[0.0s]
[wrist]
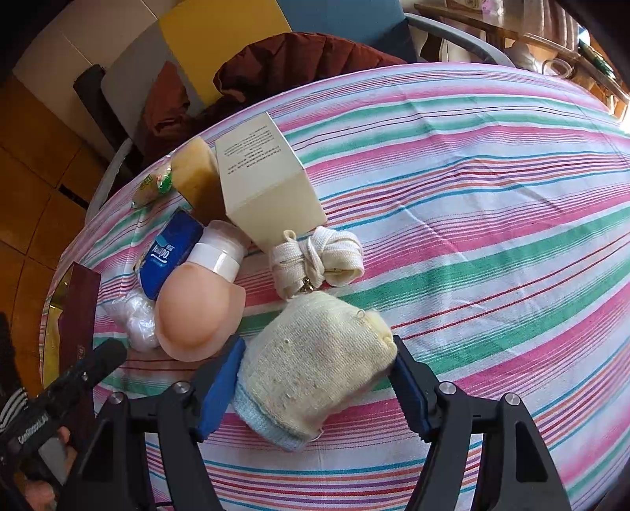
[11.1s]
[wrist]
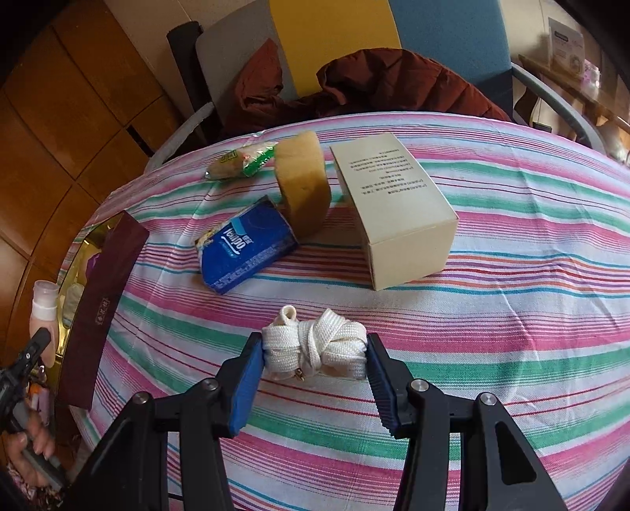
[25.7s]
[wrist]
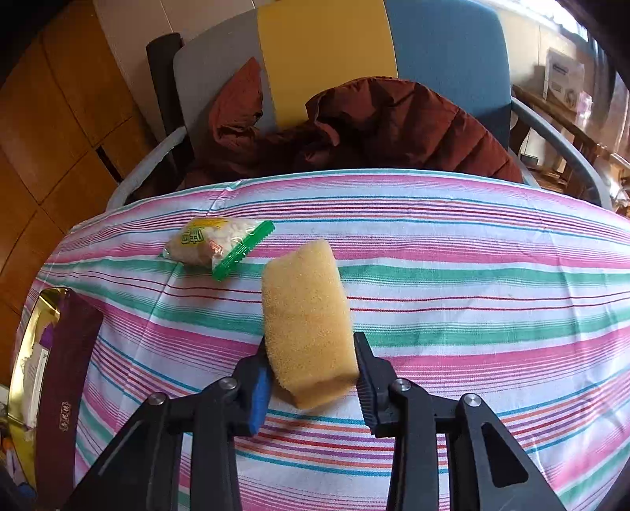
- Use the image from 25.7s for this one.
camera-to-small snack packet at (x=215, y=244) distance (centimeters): 16.4
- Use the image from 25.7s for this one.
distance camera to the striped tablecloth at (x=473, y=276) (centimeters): 14.5
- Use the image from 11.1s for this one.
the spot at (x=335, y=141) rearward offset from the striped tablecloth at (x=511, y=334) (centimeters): 14.0
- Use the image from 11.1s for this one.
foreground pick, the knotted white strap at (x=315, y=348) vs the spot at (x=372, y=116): knotted white strap at (x=315, y=348)
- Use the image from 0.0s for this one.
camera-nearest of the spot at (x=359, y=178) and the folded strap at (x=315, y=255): folded strap at (x=315, y=255)
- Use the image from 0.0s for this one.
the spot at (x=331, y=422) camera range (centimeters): 11.3
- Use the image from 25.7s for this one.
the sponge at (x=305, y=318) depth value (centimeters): 9.2
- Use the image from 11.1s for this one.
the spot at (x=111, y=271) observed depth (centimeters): 22.9
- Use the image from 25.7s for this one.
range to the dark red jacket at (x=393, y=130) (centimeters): 30.8
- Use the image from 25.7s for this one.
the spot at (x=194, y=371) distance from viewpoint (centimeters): 14.2
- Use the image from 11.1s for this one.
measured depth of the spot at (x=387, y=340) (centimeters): 13.3
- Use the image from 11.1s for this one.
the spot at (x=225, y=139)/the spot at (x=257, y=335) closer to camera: spot at (x=257, y=335)
